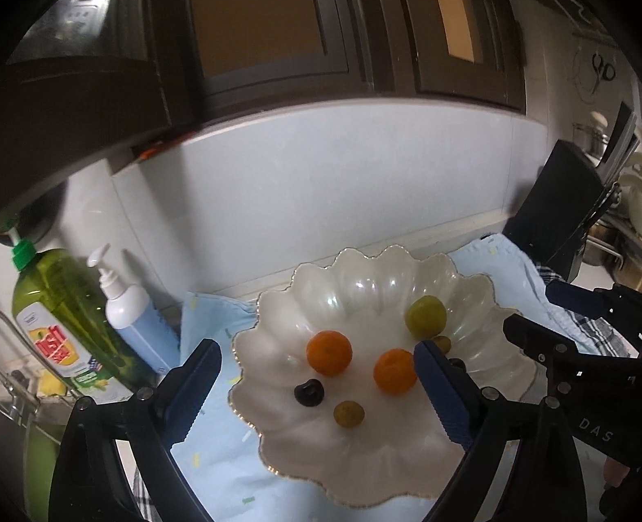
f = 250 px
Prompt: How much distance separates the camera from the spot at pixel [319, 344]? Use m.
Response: Approximately 0.238 m.

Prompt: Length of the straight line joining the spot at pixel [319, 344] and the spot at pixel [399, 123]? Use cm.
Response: Approximately 26.6 cm.

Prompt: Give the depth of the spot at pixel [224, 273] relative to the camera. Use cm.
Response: Approximately 29.5 cm.

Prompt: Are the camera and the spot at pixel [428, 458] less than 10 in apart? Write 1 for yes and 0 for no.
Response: 1

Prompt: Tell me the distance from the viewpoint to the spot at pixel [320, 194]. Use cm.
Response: Approximately 28.2 cm.

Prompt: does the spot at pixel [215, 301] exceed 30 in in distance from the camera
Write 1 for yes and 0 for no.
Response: 0

